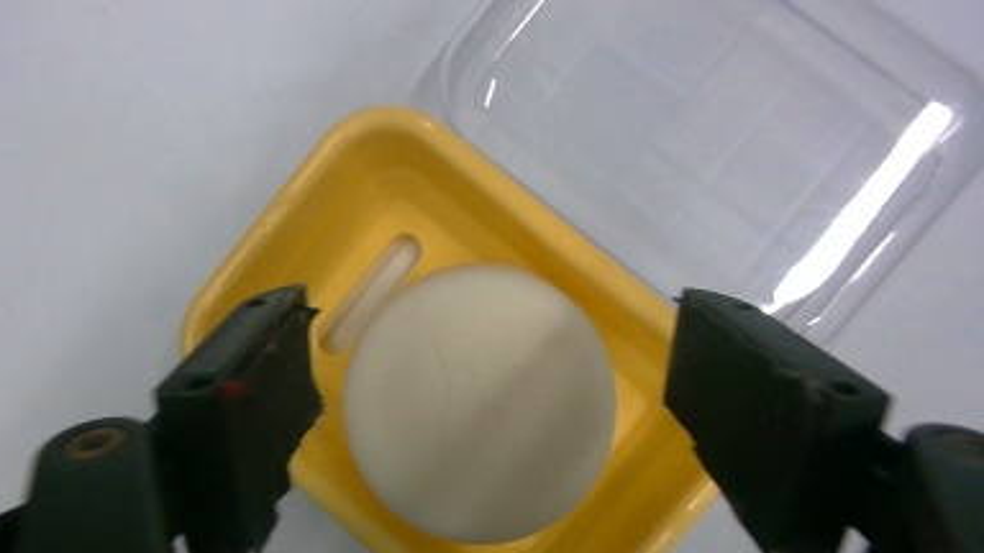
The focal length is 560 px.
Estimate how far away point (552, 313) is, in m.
0.13
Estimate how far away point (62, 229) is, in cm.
18.5
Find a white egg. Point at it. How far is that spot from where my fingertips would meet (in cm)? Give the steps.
Where the fingertips would meet: at (488, 344), depth ≈ 11.4 cm
White egg: at (480, 400), depth ≈ 12.5 cm
Forward = object depth − fingertip depth = 12.5 − 11.4 = 1.1 cm
Right of the fingertips ≈ -0.1 cm
Down from the fingertips ≈ 1.3 cm
Total distance = √(forward² + right² + down²) = √(1.1² + (-0.1)² + 1.3²) = 1.7 cm
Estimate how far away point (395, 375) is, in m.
0.13
